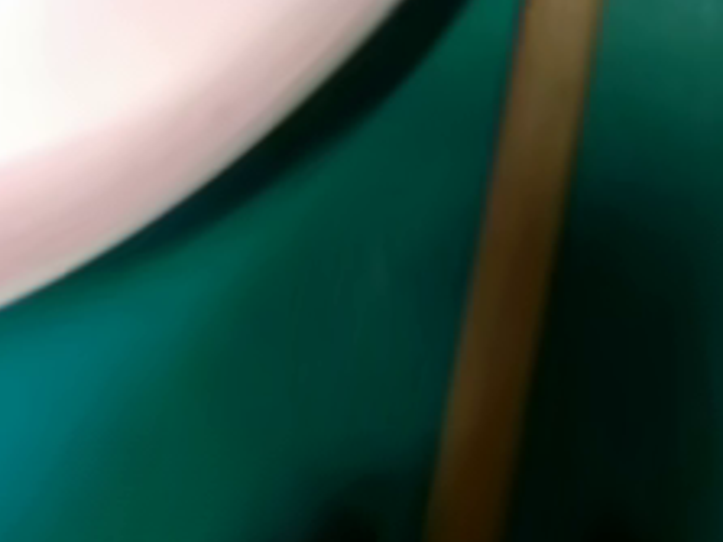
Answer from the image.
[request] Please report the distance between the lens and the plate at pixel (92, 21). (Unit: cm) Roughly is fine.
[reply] Roughly 10 cm.
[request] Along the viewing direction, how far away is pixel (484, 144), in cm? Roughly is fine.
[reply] Roughly 10 cm.
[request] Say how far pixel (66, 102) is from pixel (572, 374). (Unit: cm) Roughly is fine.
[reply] Roughly 5 cm.
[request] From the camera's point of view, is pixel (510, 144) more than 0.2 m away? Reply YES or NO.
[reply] NO.
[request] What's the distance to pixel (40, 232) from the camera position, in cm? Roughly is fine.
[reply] Roughly 10 cm.
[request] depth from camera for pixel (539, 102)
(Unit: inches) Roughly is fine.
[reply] Roughly 4 in.
